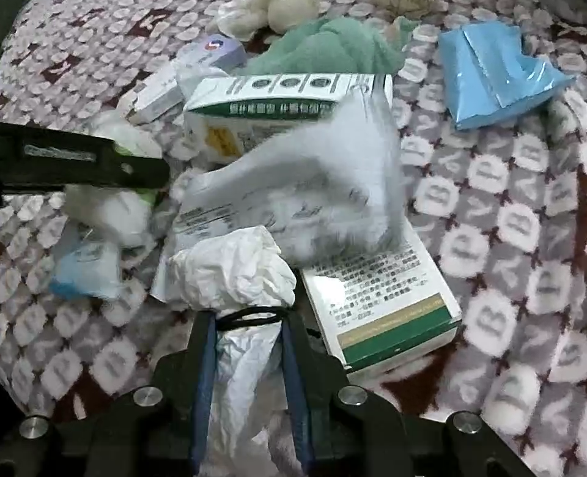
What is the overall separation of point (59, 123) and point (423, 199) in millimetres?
343

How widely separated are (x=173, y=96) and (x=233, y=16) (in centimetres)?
10.9

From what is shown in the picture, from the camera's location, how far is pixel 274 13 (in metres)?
0.298

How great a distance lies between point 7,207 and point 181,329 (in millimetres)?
223

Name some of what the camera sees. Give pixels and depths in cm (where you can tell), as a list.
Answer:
- flat box [384, 309]: 13.3 cm
- green cloth [330, 43]: 22.4 cm
- crumpled white plastic bag [237, 271]: 11.1 cm
- blue packet [494, 76]: 20.3 cm
- white-green carton [280, 106]: 19.1 cm
- patterned bedspread [573, 235]

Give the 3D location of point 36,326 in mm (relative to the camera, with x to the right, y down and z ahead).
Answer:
(-156, 57, 190)

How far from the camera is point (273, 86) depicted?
0.198 metres

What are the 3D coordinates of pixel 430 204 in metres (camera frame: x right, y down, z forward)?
(0.073, -0.017, 0.191)

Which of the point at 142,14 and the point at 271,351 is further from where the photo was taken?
the point at 142,14

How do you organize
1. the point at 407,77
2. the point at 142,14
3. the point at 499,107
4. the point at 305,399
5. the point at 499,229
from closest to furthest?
the point at 305,399 → the point at 499,229 → the point at 499,107 → the point at 407,77 → the point at 142,14

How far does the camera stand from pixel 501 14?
269mm

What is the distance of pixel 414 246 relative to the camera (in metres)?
0.145

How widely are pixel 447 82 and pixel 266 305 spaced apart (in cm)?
21.0

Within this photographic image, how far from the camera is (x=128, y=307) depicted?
0.619 ft

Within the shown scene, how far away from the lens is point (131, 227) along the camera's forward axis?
7.44 inches

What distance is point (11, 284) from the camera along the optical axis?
21.2cm

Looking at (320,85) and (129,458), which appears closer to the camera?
(129,458)

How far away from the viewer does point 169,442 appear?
6.5 centimetres
